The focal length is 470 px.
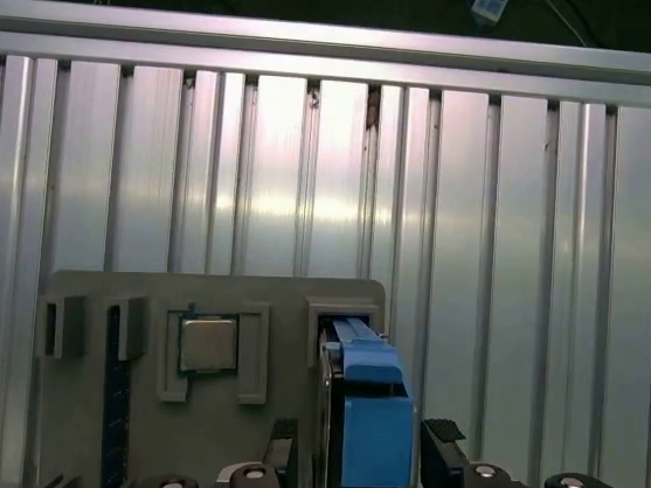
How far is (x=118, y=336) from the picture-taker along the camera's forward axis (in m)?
0.27

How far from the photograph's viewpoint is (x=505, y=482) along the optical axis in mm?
106

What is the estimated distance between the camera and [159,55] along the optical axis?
0.30 meters

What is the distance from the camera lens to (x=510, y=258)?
0.30 m

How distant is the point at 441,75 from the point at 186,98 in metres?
0.17

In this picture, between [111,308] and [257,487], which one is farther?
[111,308]

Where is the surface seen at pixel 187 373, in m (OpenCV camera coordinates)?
(-0.082, 0.077, 0.274)

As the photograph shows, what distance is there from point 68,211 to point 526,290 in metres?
0.30

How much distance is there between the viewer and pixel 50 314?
0.863ft

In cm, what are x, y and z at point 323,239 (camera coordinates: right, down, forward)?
(-0.1, -0.2, 29.8)

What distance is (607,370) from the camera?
0.976 ft

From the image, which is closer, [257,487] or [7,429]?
[257,487]

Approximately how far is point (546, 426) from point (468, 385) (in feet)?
0.19

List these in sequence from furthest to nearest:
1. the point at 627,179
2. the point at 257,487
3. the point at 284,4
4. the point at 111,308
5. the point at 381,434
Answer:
1. the point at 284,4
2. the point at 627,179
3. the point at 111,308
4. the point at 381,434
5. the point at 257,487

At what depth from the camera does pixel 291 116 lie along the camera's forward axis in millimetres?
303

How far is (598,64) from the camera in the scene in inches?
12.08

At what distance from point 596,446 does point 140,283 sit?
1.022 feet

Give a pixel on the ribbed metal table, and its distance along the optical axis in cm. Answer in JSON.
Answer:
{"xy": [487, 206], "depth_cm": 30.5}
